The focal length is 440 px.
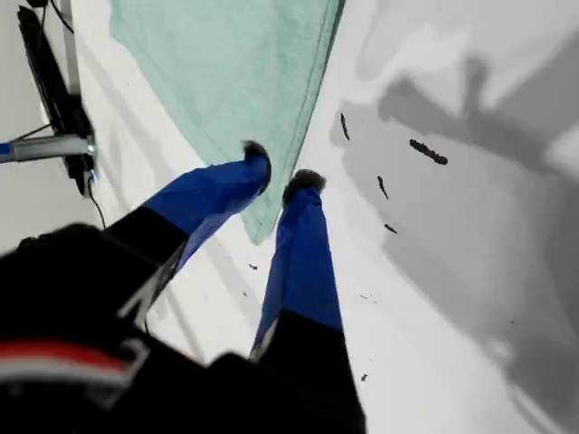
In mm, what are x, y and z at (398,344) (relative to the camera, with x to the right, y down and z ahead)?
(43, 49, 173)

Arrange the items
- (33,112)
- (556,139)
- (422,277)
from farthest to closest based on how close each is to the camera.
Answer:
(33,112) → (422,277) → (556,139)

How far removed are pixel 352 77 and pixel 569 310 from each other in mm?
99

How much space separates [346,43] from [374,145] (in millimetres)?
37

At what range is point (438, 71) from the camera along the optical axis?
0.132 meters

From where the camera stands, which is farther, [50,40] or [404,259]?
[50,40]

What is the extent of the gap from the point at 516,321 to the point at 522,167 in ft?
0.151

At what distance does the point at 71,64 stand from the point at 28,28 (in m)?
0.185

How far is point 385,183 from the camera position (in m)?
0.158

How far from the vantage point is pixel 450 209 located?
14.0 cm

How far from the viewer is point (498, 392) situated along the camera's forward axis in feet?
0.467

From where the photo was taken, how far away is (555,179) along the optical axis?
4.47 inches

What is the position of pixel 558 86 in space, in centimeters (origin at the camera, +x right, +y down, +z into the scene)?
(6.5, -3.2, 10.8)

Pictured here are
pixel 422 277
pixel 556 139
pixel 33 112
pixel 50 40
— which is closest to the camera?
pixel 556 139

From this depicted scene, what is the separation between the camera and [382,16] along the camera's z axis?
14.2cm

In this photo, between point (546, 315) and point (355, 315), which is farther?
point (355, 315)

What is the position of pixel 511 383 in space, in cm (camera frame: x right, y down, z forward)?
(6.9, 5.1, 13.8)

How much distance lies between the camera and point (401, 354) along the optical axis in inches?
6.79

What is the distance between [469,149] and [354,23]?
0.059 meters

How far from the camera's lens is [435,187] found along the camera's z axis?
142 millimetres

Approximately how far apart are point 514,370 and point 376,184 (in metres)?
0.073

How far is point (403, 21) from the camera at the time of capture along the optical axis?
13.7 centimetres
